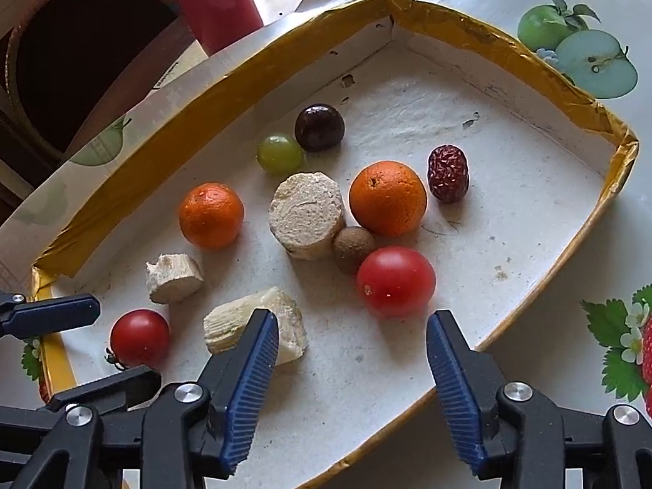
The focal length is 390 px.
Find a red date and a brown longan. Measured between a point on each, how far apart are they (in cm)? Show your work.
Red date: at (447, 173), depth ≈ 17.8 cm
Brown longan: at (353, 249), depth ≈ 16.6 cm
Gap across the image ≈ 5.7 cm
Depth gap = 17.8 - 16.6 = 1.2 cm
Distance = √(gap across the image² + depth gap²) = √(5.7² + 1.2²) = 5.8 cm
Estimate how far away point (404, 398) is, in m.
0.147
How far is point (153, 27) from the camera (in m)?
0.992
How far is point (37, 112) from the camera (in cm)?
99.2
